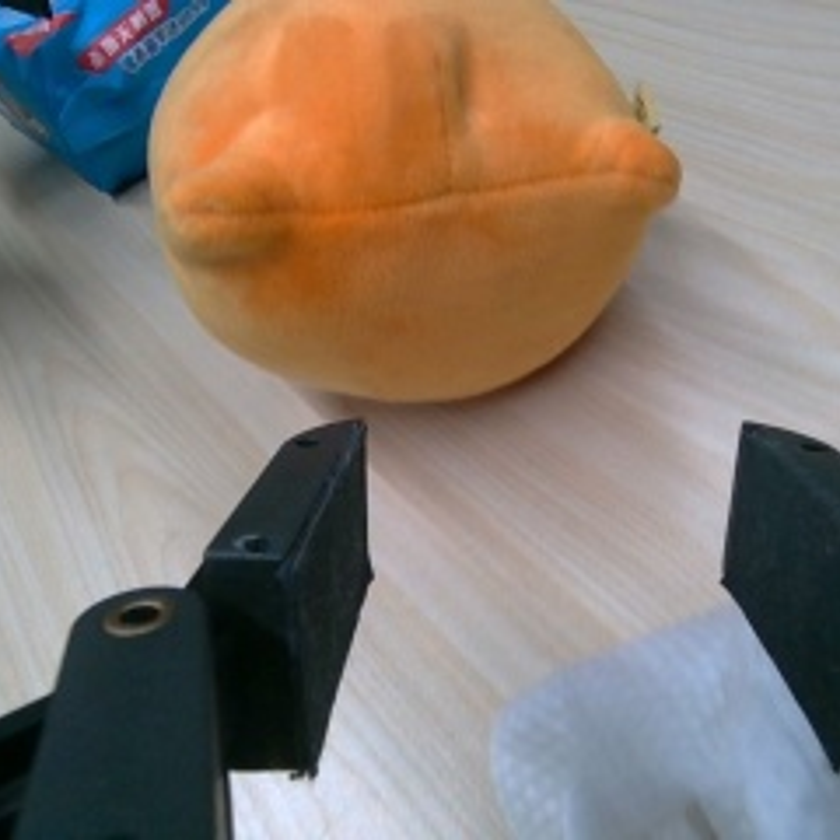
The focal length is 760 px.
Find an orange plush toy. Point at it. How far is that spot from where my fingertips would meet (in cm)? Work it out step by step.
Where the fingertips would meet: pixel (535, 464), depth ~ 11.2 cm
Orange plush toy: pixel (418, 176), depth ~ 15.4 cm
Forward = object depth - fingertip depth = 15.4 - 11.2 = 4.2 cm
Right of the fingertips ~ -2.0 cm
Down from the fingertips ~ -5.6 cm
Straight-line distance = sqrt(forward**2 + right**2 + down**2) = sqrt(4.2**2 + (-2.0)**2 + (-5.6)**2) = 7.3 cm
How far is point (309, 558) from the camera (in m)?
0.07
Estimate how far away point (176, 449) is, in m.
0.24
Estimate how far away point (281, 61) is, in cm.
15.6
